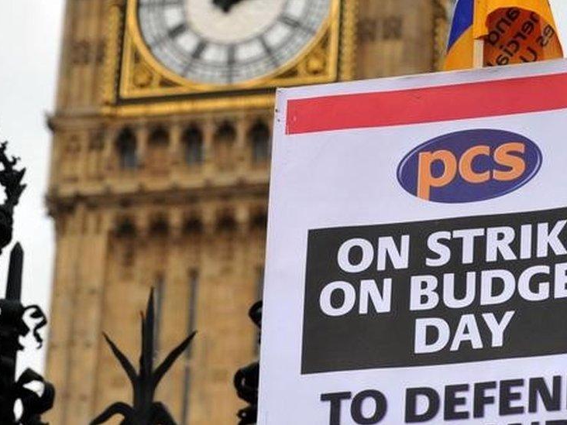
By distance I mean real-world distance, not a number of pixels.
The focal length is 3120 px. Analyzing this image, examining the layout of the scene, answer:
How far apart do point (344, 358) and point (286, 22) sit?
45523 mm

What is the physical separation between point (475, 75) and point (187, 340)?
54.2 inches

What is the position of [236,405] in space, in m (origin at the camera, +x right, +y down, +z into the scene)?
(-0.82, 3.39, 54.87)

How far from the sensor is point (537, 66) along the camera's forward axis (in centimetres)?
1046

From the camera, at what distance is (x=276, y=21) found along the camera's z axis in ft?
183

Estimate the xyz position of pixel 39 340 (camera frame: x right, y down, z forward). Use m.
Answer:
(-0.92, 0.48, 11.77)

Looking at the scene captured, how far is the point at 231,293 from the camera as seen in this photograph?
56.2m

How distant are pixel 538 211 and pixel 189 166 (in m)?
46.3

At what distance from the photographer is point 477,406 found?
9.99m

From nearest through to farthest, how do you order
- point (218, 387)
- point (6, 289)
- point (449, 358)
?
point (449, 358) → point (6, 289) → point (218, 387)

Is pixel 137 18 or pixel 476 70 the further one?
pixel 137 18

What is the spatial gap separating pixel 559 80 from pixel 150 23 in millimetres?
46521

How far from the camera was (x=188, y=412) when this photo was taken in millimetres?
54777

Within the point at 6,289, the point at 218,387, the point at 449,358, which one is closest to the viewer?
the point at 449,358

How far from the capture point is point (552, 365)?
391 inches

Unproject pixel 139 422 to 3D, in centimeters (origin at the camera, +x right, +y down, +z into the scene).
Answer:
(-51, 74, 1106)

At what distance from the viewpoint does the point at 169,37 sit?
184ft

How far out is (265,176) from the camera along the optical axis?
184ft

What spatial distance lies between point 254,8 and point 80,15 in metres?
3.89

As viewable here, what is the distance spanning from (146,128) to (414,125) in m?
45.7

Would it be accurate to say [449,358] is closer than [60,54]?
Yes

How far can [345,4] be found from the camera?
5550cm
